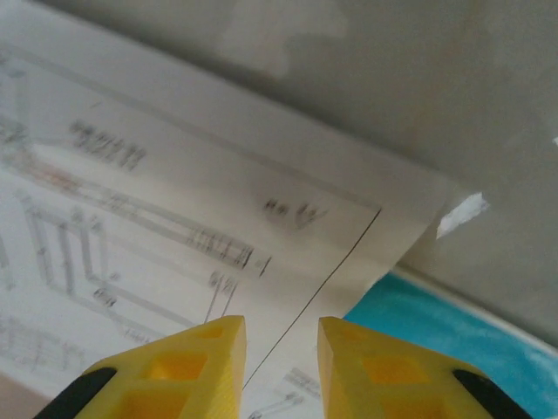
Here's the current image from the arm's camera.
> How far away does point x=541, y=373 sit from the point where this was shot, in centimeters? A rough figure will do. Number only.
9
> Report the depth value at point x=302, y=96. Use centimeters. A rough figure will do. Number only.
7
> Find the distance between point x=71, y=251 and point x=302, y=96. Use centimeters. A rough figure will do. Number only.
10
> Between point x=222, y=314 and point x=541, y=373, how far is it, in centimeters? A rough figure will do. Number only.
9
